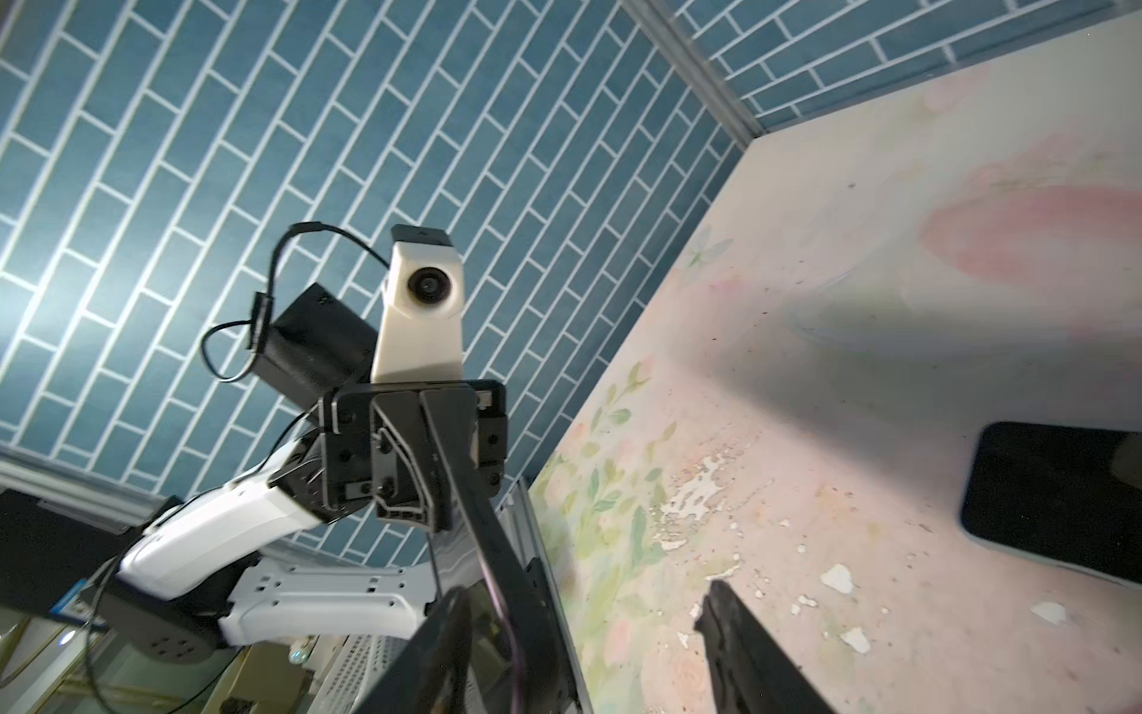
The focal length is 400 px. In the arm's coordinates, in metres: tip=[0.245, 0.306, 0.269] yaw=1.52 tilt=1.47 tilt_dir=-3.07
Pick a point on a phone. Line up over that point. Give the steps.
Phone: at (1053, 499)
Where the gripper would land: below the image
Gap right in the image: about 0.105 m
Gap up in the image: about 0.088 m
Image right, in the arm's axes = (cos(yaw), sin(yaw)) = (cos(1.52), sin(1.52)) = (0.051, 0.999)
Image up, in the arm's axes = (-sin(yaw), cos(yaw)) = (-0.999, 0.051)
Move = gap right * image right + gap up * image up = 0.105 * (0.051, 0.999) + 0.088 * (-0.999, 0.051) = (-0.083, 0.109) m
Goal = tip + move = (0.245, 0.306) + (-0.083, 0.109) = (0.162, 0.415) m
Length of the move = sqrt((-0.083)^2 + 0.109^2) = 0.137 m
Lined up before moving (within 0.02 m)? 0.137 >= 0.02, so no
